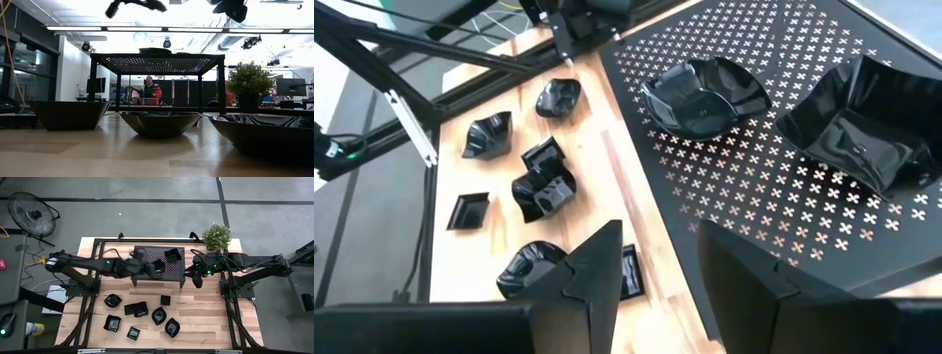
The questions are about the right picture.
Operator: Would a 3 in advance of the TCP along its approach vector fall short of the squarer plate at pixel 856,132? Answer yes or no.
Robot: yes
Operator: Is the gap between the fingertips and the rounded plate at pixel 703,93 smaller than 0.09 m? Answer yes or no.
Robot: no
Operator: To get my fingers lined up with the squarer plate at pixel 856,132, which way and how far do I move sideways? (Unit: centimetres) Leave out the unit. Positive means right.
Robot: +14.8
